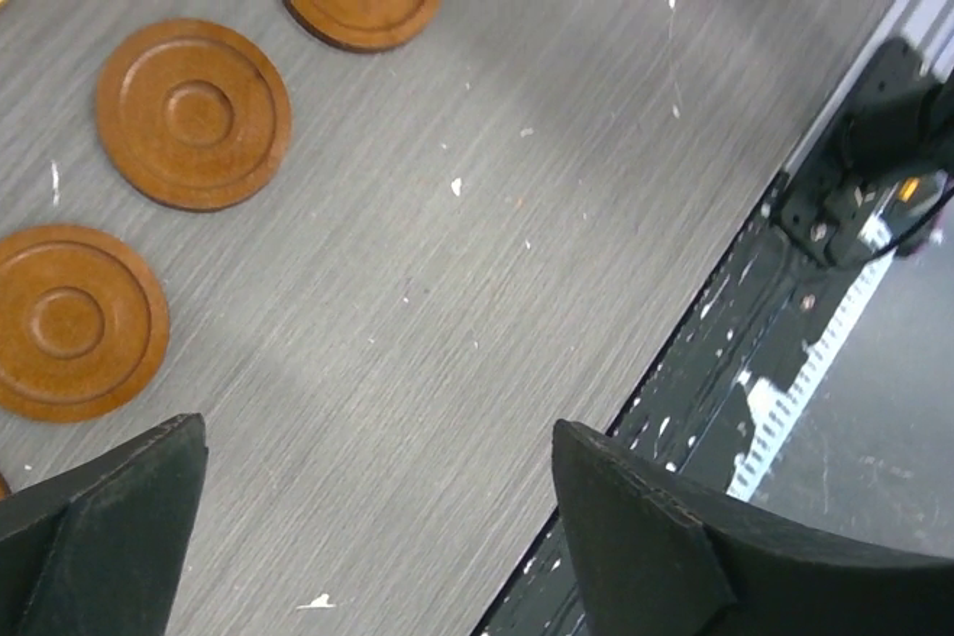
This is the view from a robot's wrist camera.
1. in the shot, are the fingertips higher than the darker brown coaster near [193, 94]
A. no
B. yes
A
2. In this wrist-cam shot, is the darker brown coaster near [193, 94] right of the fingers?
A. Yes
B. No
B
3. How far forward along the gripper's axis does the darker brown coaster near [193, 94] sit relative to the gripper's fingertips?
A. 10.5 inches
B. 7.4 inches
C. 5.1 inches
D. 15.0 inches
A
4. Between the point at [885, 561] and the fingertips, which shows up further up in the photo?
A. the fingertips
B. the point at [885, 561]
A
